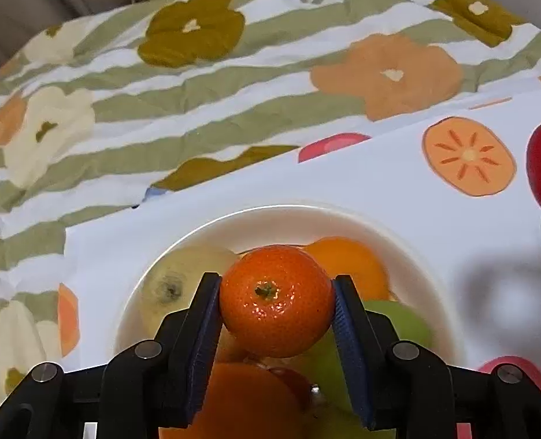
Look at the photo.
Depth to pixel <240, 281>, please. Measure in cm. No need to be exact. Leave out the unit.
10
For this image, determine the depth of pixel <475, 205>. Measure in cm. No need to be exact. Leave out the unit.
23
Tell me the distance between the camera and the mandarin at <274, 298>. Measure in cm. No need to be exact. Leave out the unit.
10
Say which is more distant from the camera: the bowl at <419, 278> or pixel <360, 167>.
pixel <360, 167>
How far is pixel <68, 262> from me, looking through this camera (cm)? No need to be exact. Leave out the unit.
27
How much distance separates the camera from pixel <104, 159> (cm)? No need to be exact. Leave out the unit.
58
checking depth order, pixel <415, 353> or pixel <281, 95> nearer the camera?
pixel <415, 353>
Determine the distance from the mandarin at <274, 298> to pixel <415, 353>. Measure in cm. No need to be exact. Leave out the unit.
4
